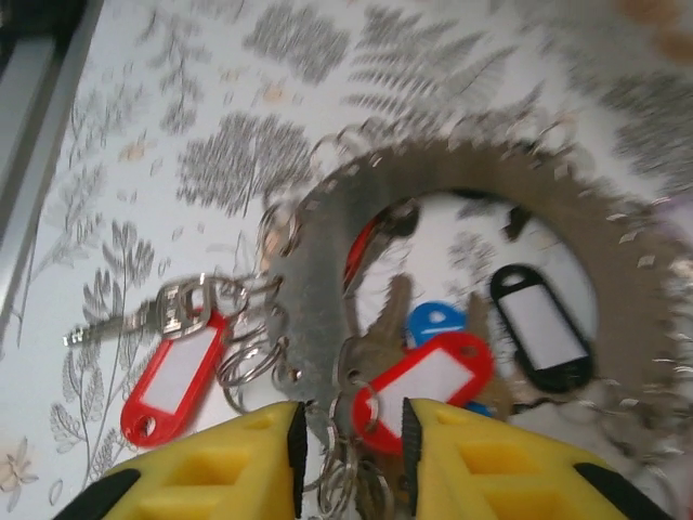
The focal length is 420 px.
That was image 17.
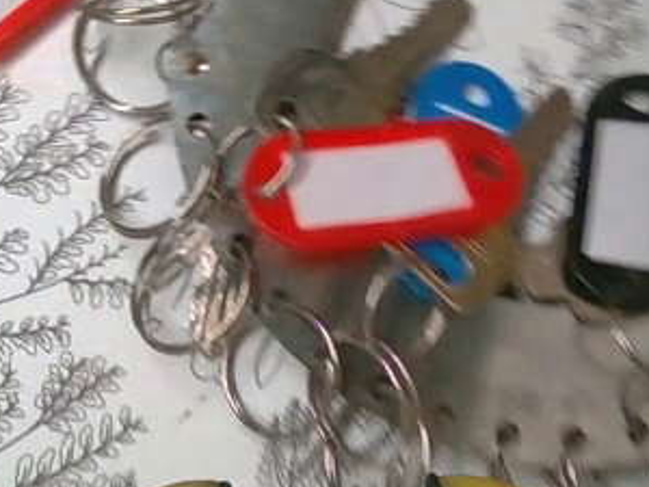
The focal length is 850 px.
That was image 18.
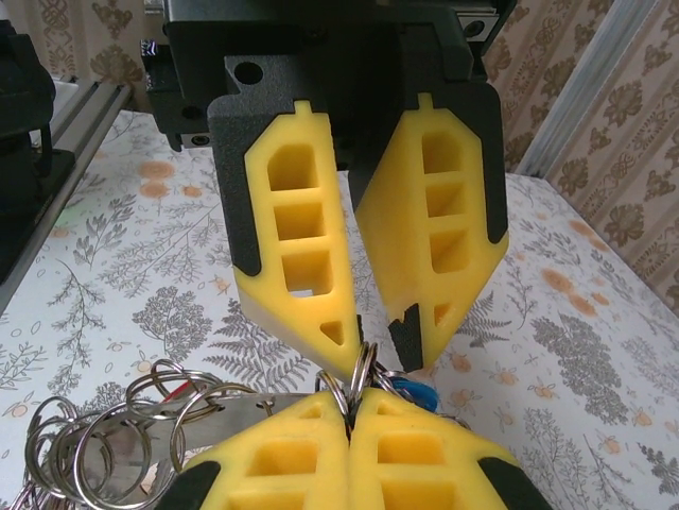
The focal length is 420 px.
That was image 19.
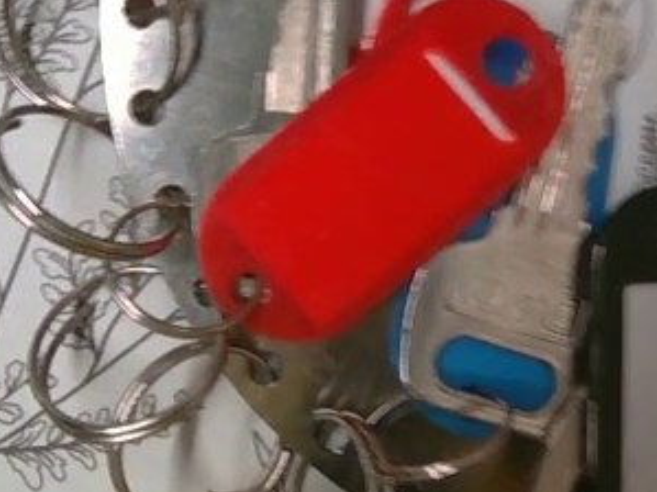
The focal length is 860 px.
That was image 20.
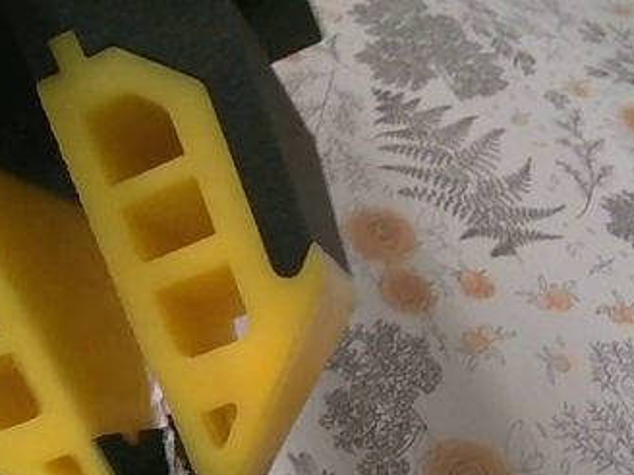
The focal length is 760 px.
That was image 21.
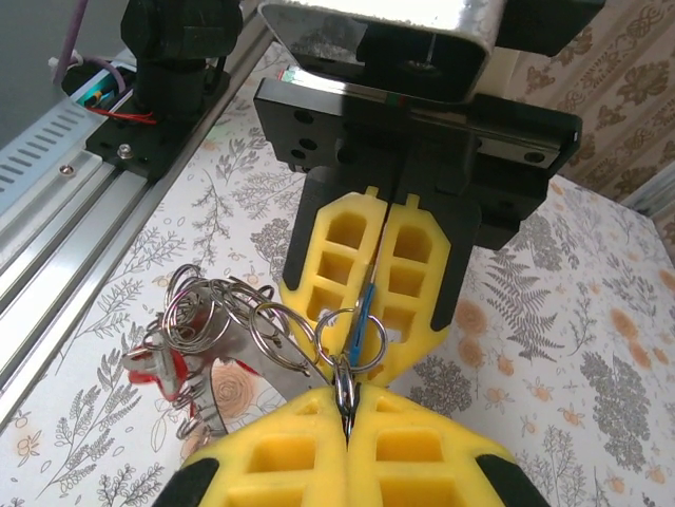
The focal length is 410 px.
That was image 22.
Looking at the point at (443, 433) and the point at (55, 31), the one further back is the point at (55, 31).
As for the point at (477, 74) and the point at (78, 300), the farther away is the point at (78, 300).
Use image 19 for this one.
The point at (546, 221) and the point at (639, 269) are 15 cm apart.
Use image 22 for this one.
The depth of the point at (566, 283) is 52 cm.
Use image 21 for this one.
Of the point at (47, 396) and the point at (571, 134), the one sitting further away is the point at (571, 134).
